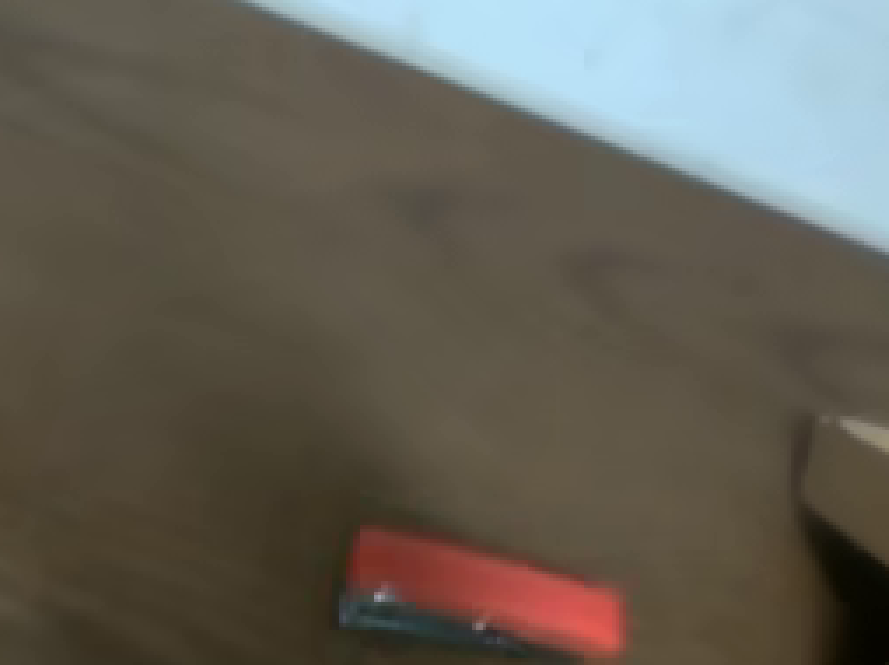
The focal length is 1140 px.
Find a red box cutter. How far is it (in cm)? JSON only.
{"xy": [432, 589], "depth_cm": 38.6}
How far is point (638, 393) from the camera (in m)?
0.514
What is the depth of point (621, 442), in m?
0.495
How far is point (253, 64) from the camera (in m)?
0.550
